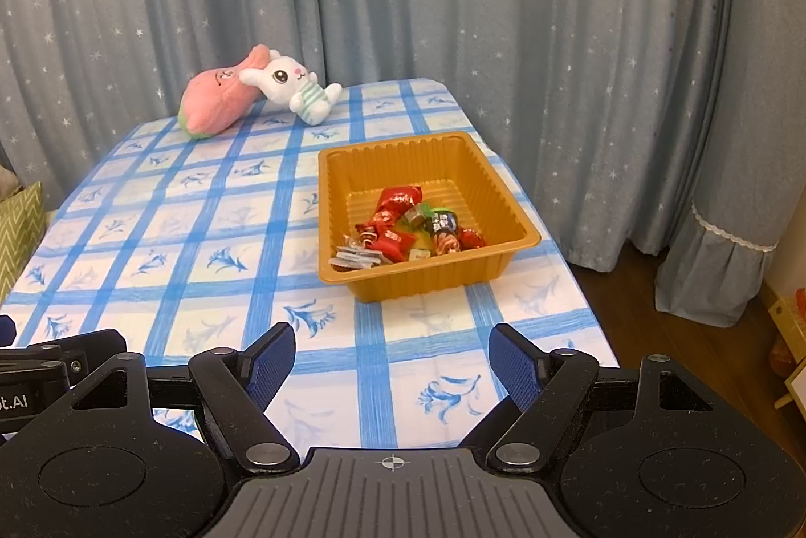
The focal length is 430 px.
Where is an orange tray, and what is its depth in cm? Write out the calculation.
Pixel: (508, 199)
Opposite edges: (319, 229), (516, 201)
Span in pixels = √((516 - 319)² + (229 - 201)²) = 199 px
Real span ≈ 21.1 cm
Distance from the camera = focal length · real span / span in pixels = 430 · 21.1 / 199 = 45.6 cm
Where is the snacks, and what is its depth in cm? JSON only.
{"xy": [408, 225], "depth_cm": 52.2}
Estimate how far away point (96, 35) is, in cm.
83.5
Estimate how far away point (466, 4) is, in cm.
93.8
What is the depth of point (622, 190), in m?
1.221
